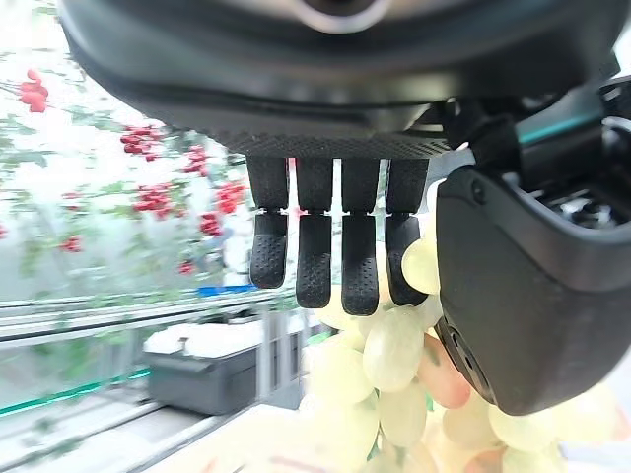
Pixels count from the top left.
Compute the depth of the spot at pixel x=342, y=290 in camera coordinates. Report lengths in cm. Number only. 12.1
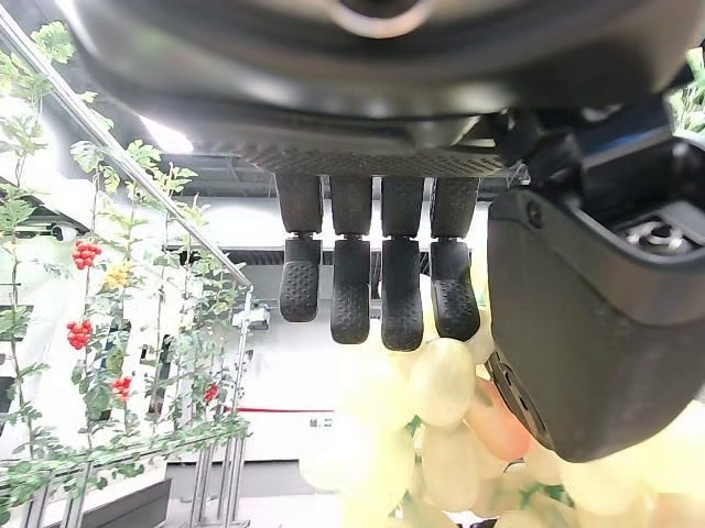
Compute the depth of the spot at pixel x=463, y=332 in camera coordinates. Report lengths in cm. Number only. 11.8
